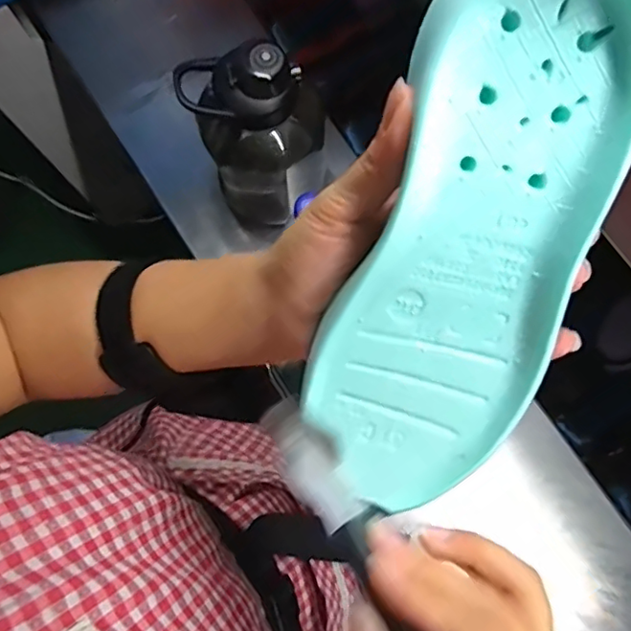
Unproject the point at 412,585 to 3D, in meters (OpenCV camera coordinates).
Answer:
(0.033, 0.091, 0.190)

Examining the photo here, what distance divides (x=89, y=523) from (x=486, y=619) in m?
0.174

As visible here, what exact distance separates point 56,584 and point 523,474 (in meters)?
0.520

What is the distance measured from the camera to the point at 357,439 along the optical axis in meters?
0.245

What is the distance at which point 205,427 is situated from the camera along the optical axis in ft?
1.695

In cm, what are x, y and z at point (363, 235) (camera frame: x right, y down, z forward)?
(1.8, -2.9, 20.8)

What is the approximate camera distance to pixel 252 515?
1.438ft

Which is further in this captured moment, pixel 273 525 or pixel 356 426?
pixel 273 525

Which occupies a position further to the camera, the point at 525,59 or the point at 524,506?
the point at 524,506

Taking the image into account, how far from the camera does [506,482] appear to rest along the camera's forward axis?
0.622m

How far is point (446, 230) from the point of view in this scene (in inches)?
8.01

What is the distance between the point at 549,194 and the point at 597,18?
5.4 cm

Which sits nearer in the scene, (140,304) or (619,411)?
(140,304)

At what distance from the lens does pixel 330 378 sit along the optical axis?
237mm

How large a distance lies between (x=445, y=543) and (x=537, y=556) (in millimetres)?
477

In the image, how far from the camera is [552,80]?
0.180m

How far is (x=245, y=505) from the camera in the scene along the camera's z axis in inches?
17.46

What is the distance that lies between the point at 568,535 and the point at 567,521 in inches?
0.59

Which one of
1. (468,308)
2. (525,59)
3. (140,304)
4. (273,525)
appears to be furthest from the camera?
(273,525)

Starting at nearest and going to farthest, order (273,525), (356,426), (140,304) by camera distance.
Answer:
(356,426) → (140,304) → (273,525)

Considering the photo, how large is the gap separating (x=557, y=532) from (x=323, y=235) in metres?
0.549

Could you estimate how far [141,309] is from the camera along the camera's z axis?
276 mm

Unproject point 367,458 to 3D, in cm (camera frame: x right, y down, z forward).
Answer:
(2.3, 6.1, 24.6)
